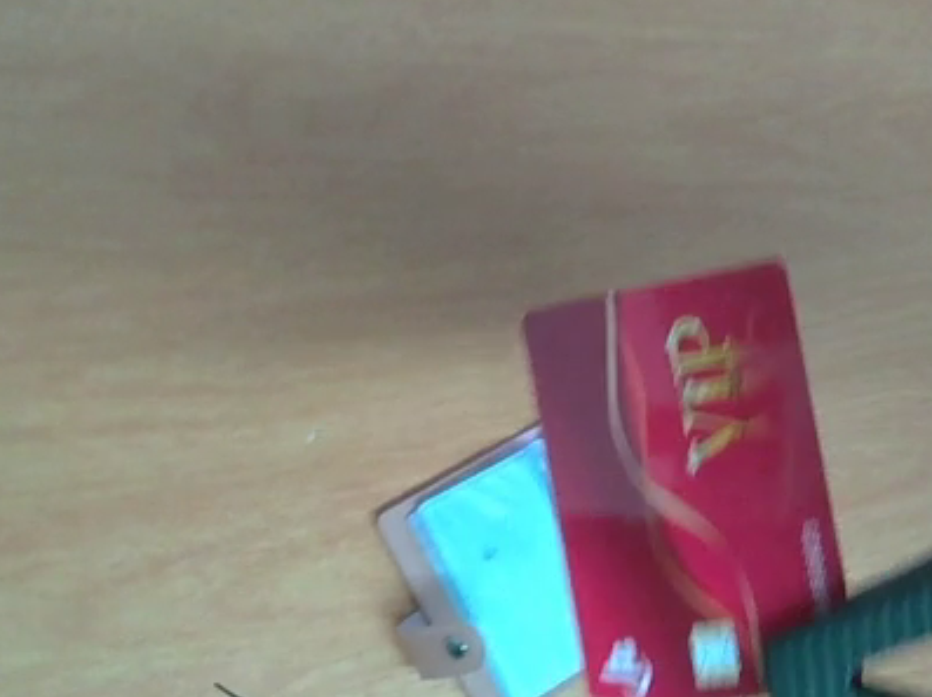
The red card @ (x=679, y=425) measures 53 mm across.
The longest side of the red card @ (x=679, y=425) is approximately 82 mm.
